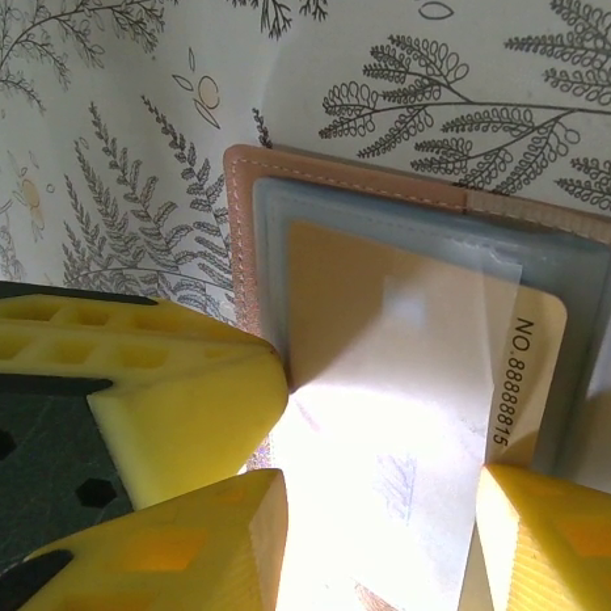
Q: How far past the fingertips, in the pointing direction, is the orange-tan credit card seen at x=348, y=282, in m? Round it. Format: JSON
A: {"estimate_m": 0.02}
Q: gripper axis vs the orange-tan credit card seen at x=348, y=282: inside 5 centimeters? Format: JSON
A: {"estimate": true}
